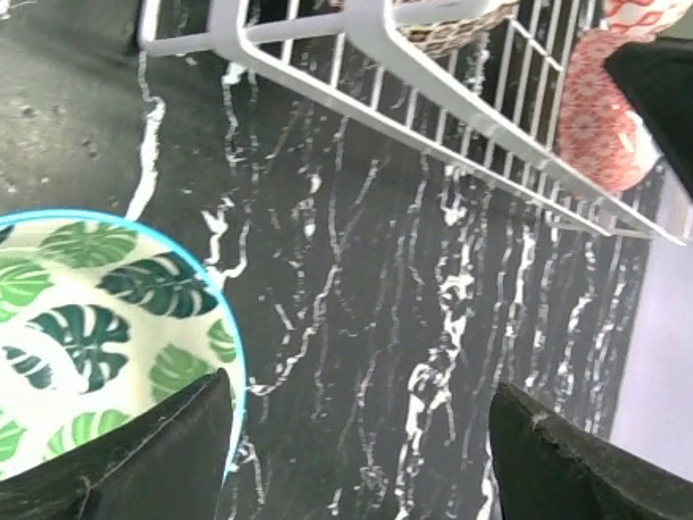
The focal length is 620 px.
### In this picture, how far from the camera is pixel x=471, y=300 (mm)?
446 millimeters

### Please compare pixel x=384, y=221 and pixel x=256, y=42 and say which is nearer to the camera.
pixel x=256, y=42

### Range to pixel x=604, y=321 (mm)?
711 millimeters

